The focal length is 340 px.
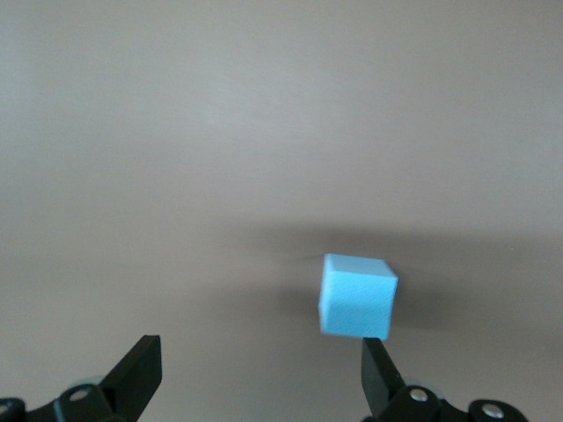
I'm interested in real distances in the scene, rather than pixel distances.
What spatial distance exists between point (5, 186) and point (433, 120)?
45.9cm

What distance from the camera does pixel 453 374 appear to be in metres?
0.377

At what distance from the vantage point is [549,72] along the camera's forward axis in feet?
1.057

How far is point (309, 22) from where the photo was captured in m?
0.327

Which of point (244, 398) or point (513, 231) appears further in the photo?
point (244, 398)

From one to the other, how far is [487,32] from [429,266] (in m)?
0.234

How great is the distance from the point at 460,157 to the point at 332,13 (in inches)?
7.45

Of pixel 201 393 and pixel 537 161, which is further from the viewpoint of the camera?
pixel 201 393

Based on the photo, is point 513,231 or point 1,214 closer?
point 513,231

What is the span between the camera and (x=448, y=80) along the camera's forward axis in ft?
1.077

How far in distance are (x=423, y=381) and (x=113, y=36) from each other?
494 mm

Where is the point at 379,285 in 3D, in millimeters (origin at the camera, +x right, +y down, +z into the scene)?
(81, 60, 288)

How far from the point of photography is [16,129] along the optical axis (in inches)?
14.19

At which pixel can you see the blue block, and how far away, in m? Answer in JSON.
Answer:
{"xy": [356, 296], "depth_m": 0.292}

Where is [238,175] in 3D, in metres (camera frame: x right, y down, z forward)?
(-0.047, -0.041, 0.355)

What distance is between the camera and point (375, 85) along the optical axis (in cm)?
33.3

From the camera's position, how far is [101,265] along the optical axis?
1.247 ft

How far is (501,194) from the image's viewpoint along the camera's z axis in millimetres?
343
